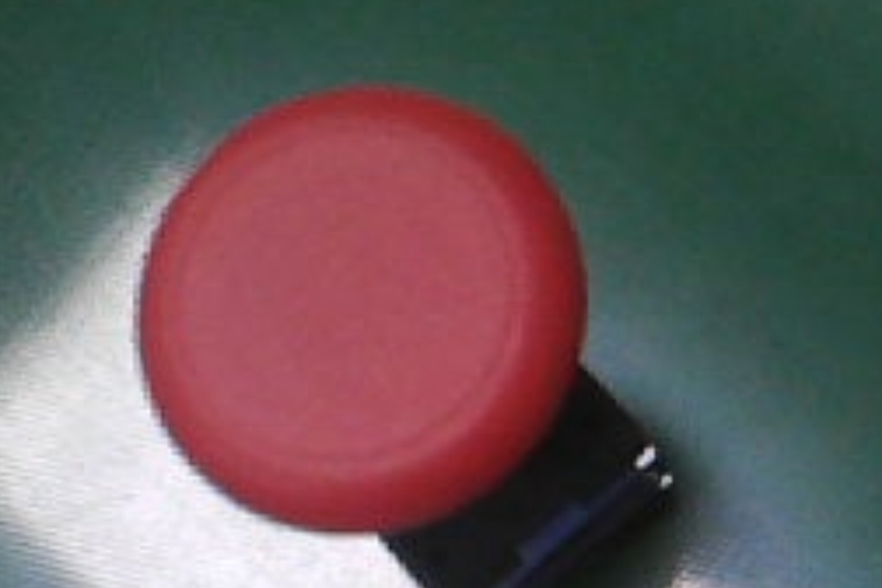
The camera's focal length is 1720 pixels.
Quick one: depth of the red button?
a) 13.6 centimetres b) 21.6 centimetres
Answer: a) 13.6 centimetres
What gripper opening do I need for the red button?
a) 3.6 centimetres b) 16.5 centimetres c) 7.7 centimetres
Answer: a) 3.6 centimetres
